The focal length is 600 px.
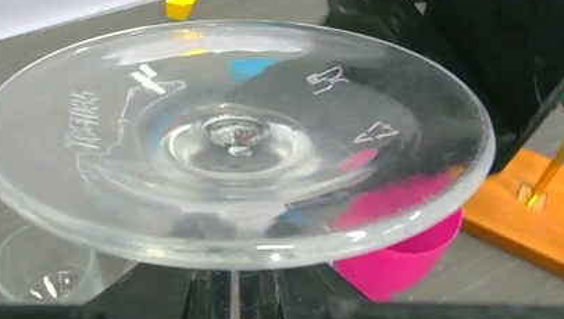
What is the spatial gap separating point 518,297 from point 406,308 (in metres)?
0.563

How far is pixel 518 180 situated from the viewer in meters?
0.608

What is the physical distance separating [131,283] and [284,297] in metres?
0.024

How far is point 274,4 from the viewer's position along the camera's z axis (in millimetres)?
785

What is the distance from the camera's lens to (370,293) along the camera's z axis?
0.426 metres

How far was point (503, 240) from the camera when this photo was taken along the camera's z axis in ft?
1.872

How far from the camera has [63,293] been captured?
17.07 inches

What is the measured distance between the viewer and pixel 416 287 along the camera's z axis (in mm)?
544

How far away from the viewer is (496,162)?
167 mm

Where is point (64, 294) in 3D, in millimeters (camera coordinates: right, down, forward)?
(-160, 99, 433)

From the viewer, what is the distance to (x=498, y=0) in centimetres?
16.0

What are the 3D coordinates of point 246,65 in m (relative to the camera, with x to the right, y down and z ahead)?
(-0.009, -0.024, 0.155)

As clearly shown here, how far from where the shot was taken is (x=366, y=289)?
423 mm

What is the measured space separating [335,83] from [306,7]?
0.663m

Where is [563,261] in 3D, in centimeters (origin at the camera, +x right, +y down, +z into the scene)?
(25.1, 9.1, 55.4)
